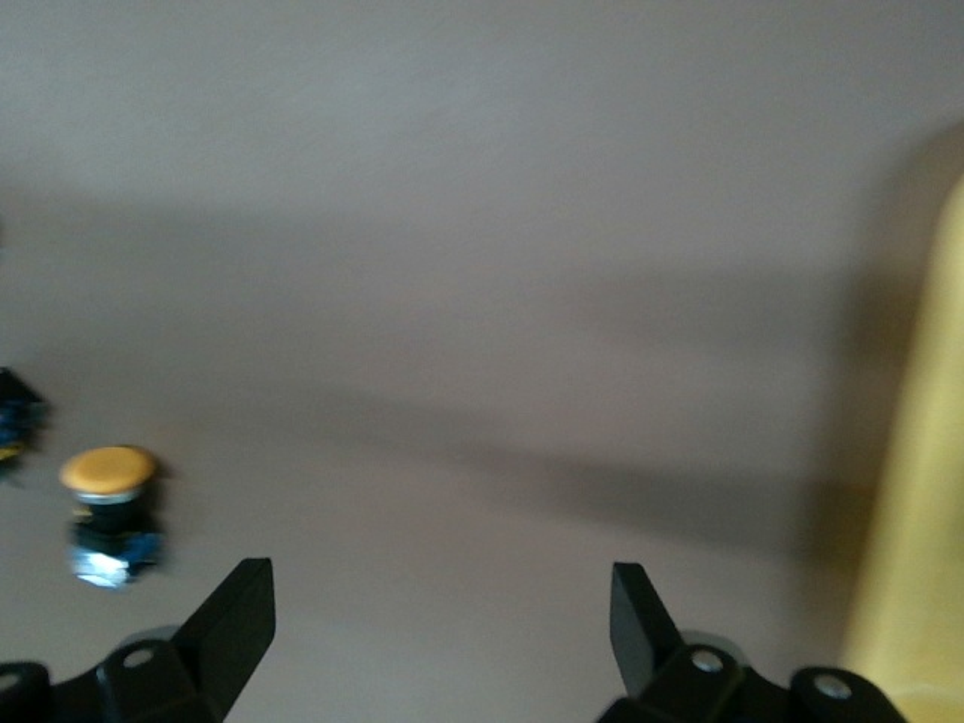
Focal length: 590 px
[request] The yellow-capped button at (106, 470): left or right of the hand? Use a full sentence.
[reply] With respect to the fingers, the yellow-capped button at (106, 470) is located on the left.
[request] How far is the yellow-capped button at (106, 470) in front of your fingers, counting only the gripper's forward direction? Use a full sentence.
[reply] The forward distance from the fingertips along the gripper's axis to the yellow-capped button at (106, 470) is 15.8cm.
